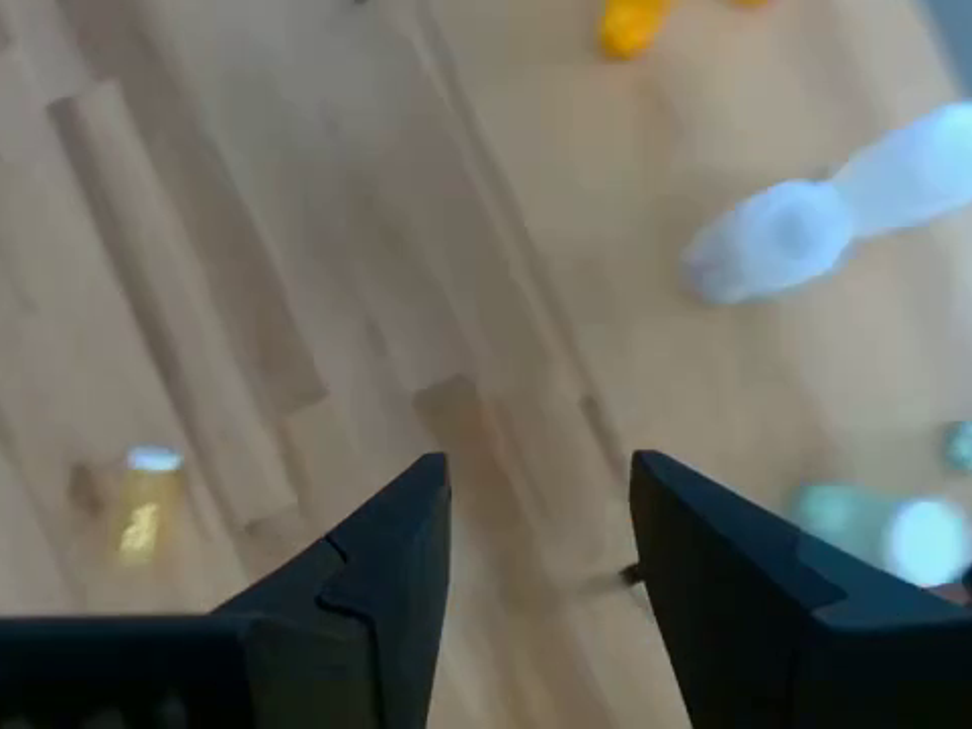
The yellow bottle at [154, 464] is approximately 2.9cm in width.
